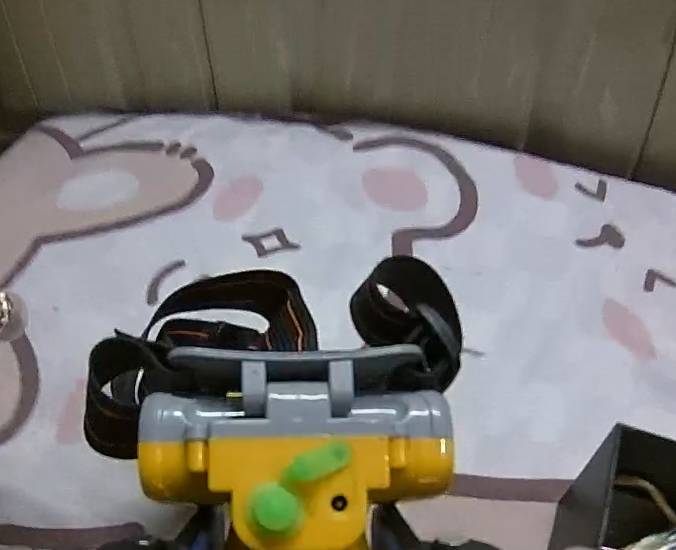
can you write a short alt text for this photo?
a yellow and grey device with a black strap lies on a cartoon-print cloth, with a dark open box at the lower right.
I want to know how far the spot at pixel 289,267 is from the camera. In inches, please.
13
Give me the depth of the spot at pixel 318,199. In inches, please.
15
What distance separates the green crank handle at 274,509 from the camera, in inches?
4
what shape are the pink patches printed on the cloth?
they're roughly oval.
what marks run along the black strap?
it has thin orange lines running along it.
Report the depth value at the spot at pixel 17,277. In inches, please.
14
